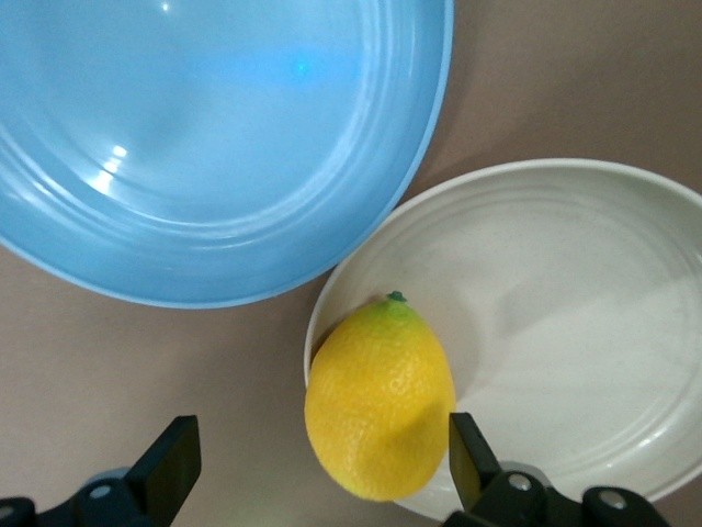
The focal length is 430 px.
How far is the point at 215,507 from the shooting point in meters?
0.275

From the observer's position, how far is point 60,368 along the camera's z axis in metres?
0.228

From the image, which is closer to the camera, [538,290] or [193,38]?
[193,38]

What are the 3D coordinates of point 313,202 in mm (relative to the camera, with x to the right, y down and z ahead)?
(-16, -25, 170)

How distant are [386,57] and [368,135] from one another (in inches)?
1.08

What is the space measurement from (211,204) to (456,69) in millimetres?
110

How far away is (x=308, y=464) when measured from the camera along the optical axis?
0.253 meters

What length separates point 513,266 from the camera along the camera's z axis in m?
0.184

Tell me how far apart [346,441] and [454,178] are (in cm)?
11.4

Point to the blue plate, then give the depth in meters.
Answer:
[218, 144], 0.166 meters

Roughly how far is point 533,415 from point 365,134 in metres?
0.170

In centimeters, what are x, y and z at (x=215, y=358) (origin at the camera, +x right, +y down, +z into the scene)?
(-7.2, 4.9, 22.1)

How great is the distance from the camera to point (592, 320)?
196 millimetres

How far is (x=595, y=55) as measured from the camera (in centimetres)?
15.3

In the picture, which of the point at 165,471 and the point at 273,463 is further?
the point at 273,463

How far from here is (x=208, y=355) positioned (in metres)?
0.220

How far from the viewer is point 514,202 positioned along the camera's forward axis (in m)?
0.176

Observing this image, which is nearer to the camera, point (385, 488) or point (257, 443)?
point (385, 488)
